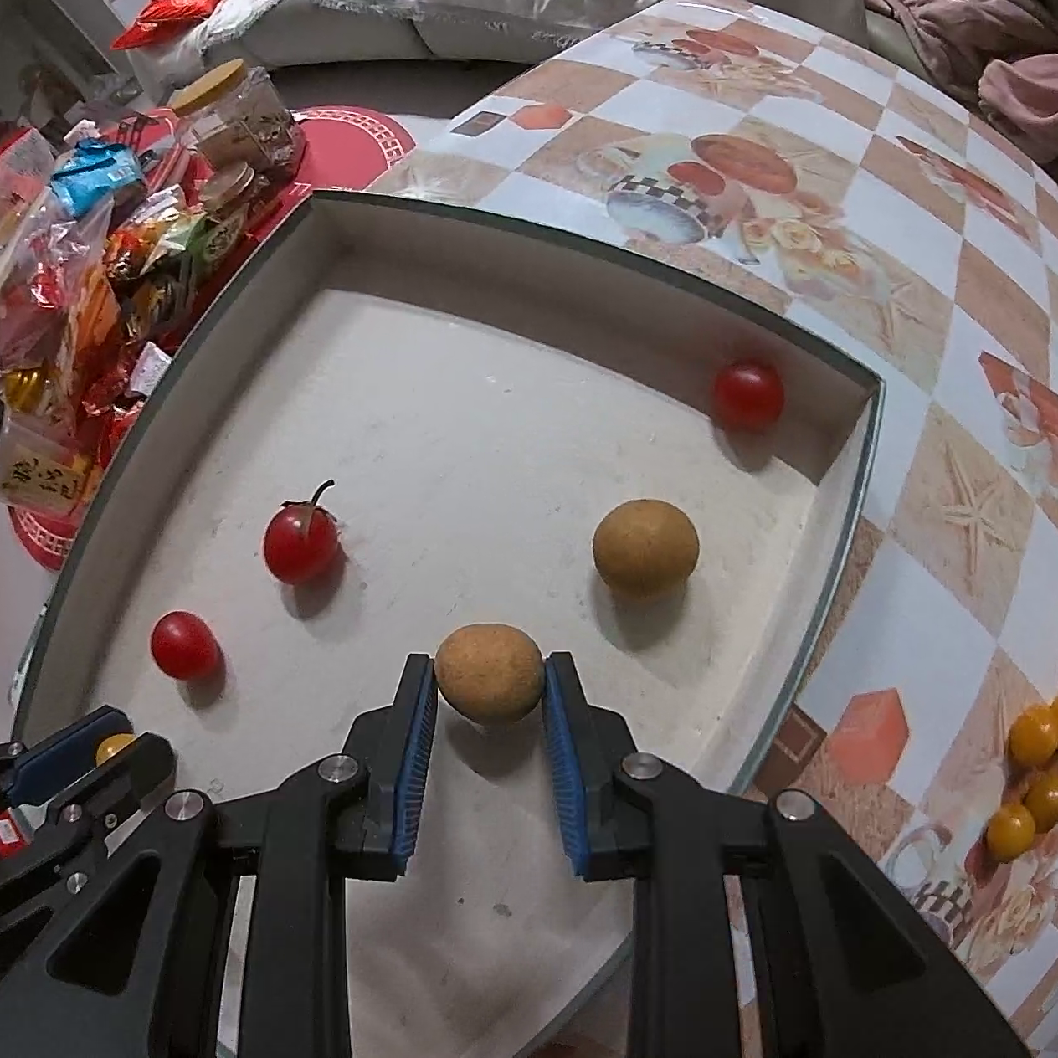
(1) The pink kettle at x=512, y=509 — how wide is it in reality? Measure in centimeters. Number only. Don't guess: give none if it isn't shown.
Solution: none
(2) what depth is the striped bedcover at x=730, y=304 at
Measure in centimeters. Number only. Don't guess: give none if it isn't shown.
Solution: none
(3) Can you see a matching brown fruit? Write 1 for yes and 0 for no.
Solution: 1
